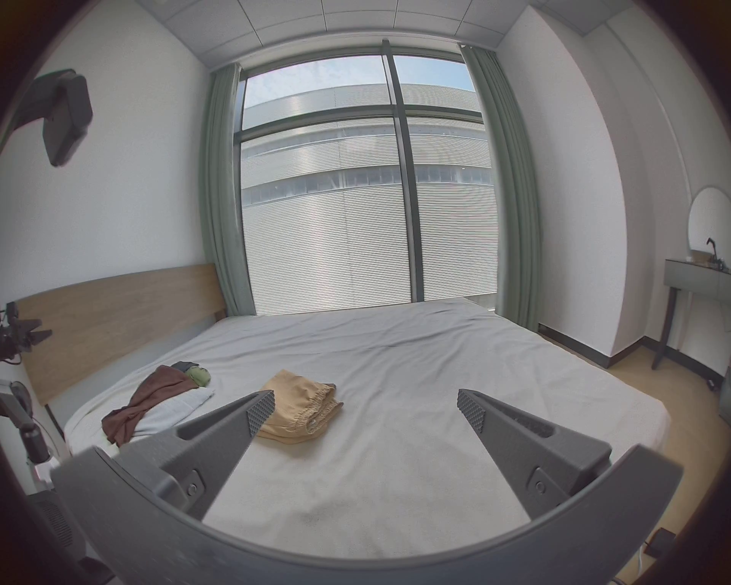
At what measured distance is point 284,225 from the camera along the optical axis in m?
1.483

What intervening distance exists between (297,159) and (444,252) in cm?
142.0

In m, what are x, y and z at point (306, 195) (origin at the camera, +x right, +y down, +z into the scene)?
(-0.472, -0.774, 1.452)

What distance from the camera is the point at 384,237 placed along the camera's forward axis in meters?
1.538

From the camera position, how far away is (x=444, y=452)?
316mm

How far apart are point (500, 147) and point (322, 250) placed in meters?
1.691

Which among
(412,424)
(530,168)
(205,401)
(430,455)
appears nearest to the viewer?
(430,455)

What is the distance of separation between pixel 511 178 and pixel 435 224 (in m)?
0.760

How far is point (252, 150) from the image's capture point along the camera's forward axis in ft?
4.479

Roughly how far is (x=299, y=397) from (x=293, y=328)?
69.6 centimetres

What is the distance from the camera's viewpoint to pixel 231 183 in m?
1.262

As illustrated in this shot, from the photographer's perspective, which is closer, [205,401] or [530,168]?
[205,401]

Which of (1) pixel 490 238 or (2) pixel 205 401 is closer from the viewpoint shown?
(2) pixel 205 401

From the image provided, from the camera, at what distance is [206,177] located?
120.2cm

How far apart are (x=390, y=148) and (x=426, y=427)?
1.815 m

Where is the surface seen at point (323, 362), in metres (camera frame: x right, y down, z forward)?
(-0.164, 0.272, 0.740)

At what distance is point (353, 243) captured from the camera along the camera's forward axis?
1533 mm

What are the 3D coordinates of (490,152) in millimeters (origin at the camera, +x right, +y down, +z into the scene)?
(1017, -1138, 1229)

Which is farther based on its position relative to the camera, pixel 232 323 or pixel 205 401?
pixel 232 323

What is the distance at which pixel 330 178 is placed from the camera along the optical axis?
56.52 inches

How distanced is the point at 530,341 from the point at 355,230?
134.2 cm

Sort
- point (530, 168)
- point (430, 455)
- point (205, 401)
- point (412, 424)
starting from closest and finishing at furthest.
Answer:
point (430, 455), point (412, 424), point (205, 401), point (530, 168)

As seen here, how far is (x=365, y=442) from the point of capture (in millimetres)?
371
